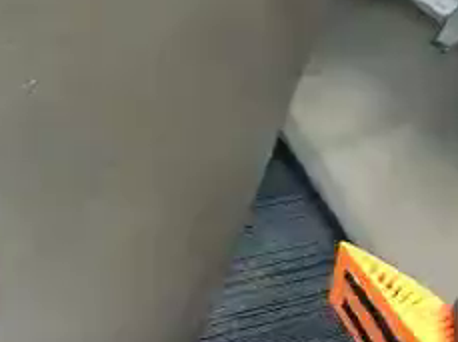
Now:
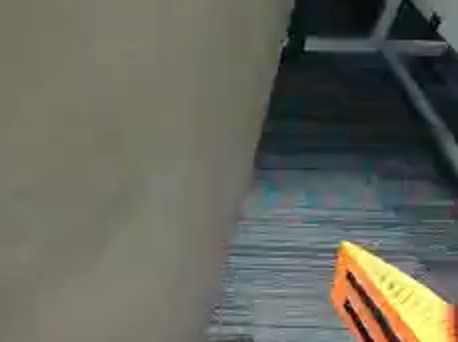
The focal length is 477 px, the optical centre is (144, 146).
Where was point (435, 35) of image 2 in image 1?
out of view
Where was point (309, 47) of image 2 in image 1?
out of view
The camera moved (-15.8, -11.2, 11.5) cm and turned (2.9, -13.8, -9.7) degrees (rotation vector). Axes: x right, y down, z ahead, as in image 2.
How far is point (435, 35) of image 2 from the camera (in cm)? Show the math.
Same point in image 1: out of view, so can't triangulate
Depth ≈ 189.5 cm
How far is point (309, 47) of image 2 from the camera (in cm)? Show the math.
Same point in image 1: out of view, so can't triangulate
Depth ≈ 187.3 cm
